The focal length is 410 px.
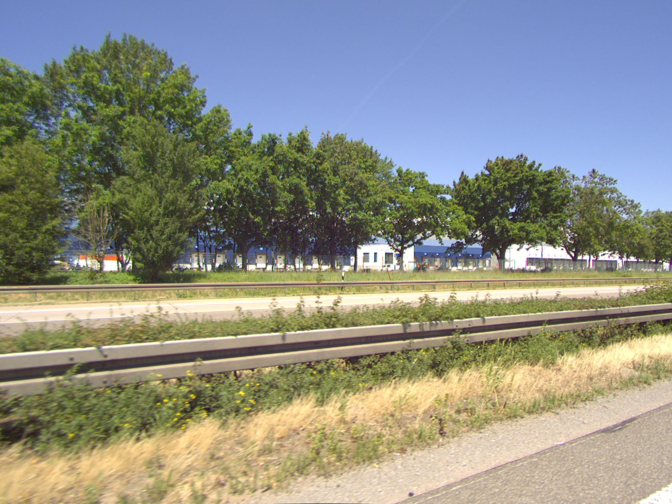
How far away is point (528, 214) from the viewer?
2308 inches

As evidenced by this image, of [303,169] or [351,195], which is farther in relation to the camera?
[351,195]

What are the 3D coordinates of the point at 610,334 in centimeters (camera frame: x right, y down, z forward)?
(465, 134, 711)

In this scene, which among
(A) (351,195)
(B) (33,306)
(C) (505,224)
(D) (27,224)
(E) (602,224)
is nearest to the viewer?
(B) (33,306)

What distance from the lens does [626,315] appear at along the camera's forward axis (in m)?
7.45

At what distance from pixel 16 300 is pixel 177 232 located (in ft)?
50.0

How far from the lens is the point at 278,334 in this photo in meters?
3.82

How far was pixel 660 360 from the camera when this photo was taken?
621 cm

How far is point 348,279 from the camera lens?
1029 inches

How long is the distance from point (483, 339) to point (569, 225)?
70.3 metres

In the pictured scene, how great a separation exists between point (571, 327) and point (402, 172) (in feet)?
153

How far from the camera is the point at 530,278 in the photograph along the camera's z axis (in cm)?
4008

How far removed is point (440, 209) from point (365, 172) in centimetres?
1221

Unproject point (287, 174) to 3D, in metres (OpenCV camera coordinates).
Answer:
(-3.95, -6.15, 33.88)

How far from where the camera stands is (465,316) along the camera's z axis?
517cm

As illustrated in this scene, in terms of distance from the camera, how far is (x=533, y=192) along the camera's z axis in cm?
5721

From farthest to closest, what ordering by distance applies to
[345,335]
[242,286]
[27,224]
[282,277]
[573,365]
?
1. [282,277]
2. [242,286]
3. [27,224]
4. [573,365]
5. [345,335]

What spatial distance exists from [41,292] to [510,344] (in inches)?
376

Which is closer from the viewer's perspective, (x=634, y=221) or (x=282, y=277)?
(x=282, y=277)

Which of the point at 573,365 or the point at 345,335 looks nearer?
the point at 345,335

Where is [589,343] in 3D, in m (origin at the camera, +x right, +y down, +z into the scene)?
(3.99, 1.38, 6.60)

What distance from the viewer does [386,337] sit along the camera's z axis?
15.1ft

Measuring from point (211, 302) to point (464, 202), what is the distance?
5016 centimetres
